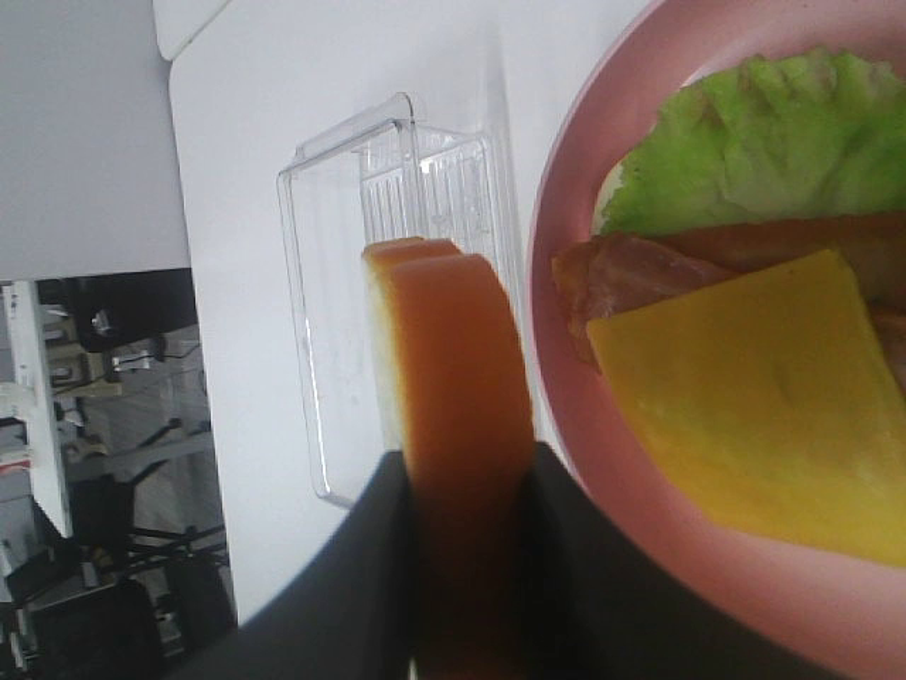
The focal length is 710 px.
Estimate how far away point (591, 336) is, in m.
0.237
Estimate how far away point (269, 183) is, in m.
0.522
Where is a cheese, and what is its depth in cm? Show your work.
Pixel: (753, 386)
Endpoints: (720, 283), (799, 543)
Span in pixels = sqrt((799 - 720)^2 + (543 - 283)^2) = 272 px
Real span: about 7.6 cm
Depth = focal length * real span / span in pixels = 710 * 7.6 / 272 = 19.8 cm
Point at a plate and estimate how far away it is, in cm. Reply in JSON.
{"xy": [835, 608], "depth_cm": 21.0}
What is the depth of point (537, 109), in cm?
30.0
